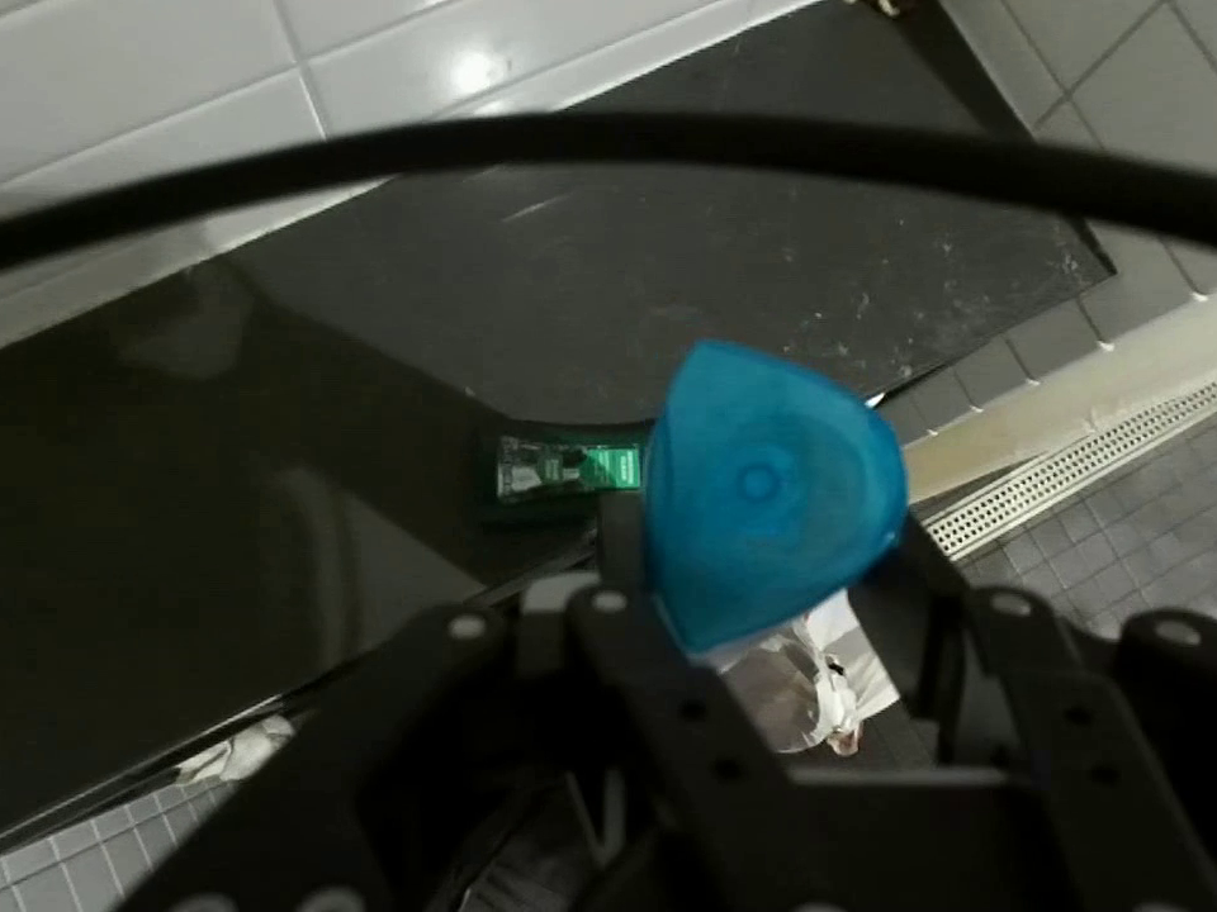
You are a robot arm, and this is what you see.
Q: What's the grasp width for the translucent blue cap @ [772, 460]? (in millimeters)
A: roughly 39 mm
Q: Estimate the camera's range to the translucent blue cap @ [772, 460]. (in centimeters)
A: roughly 15.1 cm
